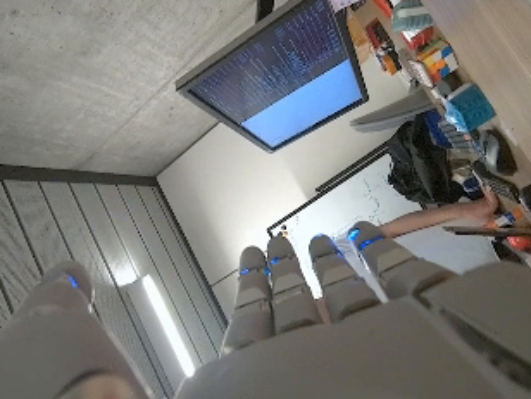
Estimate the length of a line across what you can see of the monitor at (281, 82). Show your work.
True size ≈ 36.8 cm
Edge pixels: (224, 123), (349, 35)
Apparent size = sqrt((349 - 224)^2 + (123 - 35)^2) = 153 px
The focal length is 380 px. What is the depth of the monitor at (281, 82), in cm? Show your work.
Depth = focal length * true size / apparent size = 380 * 36.8 / 153 = 91.4 cm
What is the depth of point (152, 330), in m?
2.019
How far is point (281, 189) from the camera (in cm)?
254.7
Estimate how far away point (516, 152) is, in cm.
79.3
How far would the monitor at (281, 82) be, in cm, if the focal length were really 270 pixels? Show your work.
Depth = focal length * true size / apparent size = 270 * 36.8 / 153 = 64.9 cm
